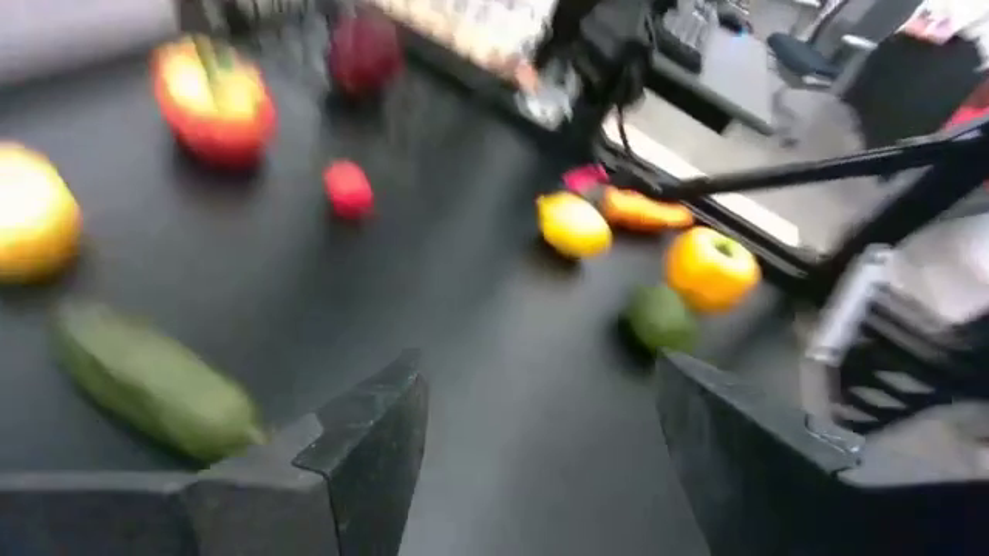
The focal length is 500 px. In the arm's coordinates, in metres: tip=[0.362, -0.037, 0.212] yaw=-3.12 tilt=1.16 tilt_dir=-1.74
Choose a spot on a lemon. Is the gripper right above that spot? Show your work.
Lemon: pixel (575, 229)
Going straight down, the gripper lands: below the image
Gap right in the image ≈ 0.145 m
Gap up in the image ≈ 0.310 m
Image right, in the arm's axes = (cos(yaw), sin(yaw)) = (cos(-3.12), sin(-3.12)) = (-1.000, -0.022)
Image up, in the arm's axes = (-sin(yaw), cos(yaw)) = (0.022, -1.000)
Move = gap right × image right + gap up × image up = 0.145 × (-1.000, -0.022) + 0.310 × (0.022, -1.000) = (-0.138, -0.313) m
Goal = tip + move = (0.362, -0.037) + (-0.138, -0.313) = (0.224, -0.350) m
Length of the move = √((-0.138)² + (-0.313)²) = 0.342 m
Lined up (within 0.02 m)? 0.342 ≥ 0.02, so no
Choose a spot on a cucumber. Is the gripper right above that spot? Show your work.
Cucumber: pixel (132, 368)
Going straight down, the gripper lands: below the image
Gap right in the image ≈ -0.133 m
Gap up in the image ≈ 0.084 m
Image right, in the arm's axes = (cos(yaw), sin(yaw)) = (cos(-3.12), sin(-3.12)) = (-1.000, -0.022)
Image up, in the arm's axes = (-sin(yaw), cos(yaw)) = (0.022, -1.000)
Move = gap right × image right + gap up × image up = -0.133 × (-1.000, -0.022) + 0.084 × (0.022, -1.000) = (0.135, -0.081) m
Goal = tip + move = (0.362, -0.037) + (0.135, -0.081) = (0.497, -0.118) m
Length of the move = √(0.135² + (-0.081)²) = 0.157 m
Lined up (within 0.02 m)? 0.157 ≥ 0.02, so no
